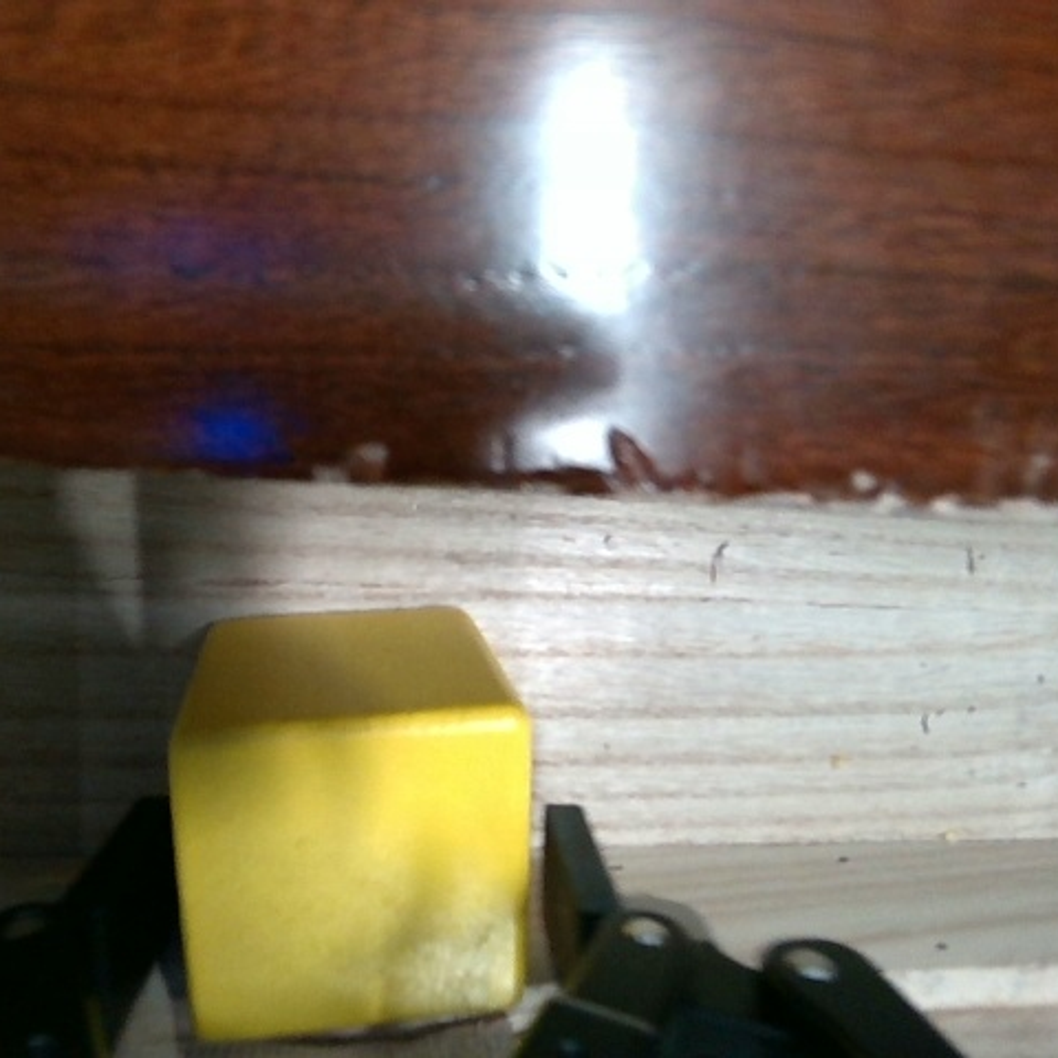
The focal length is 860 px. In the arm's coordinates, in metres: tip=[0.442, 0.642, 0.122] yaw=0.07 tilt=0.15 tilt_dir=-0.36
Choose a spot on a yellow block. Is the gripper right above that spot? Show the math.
Yellow block: pixel (349, 816)
Spot straight below the gripper: (365, 842)
Error right in the image ≈ -0.005 m
Error up in the image ≈ 0.028 m
Image right, in the arm's axes = (cos(yaw), sin(yaw)) = (cos(0.07), sin(0.07)) = (0.998, 0.070)
Image up, in the arm's axes = (-sin(yaw), cos(yaw)) = (-0.070, 0.998)
Move = error right · image right + error up · image up = -0.005 · (0.998, 0.070) + 0.028 · (-0.070, 0.998) = (-0.007, 0.028) m
Target = tip + move = (0.442, 0.642) + (-0.007, 0.028) = (0.435, 0.670) m
Distance to move = √((-0.007)² + 0.028²) = 0.029 m
Lined up (within 0.02 m)? 0.029 ≥ 0.02, so no
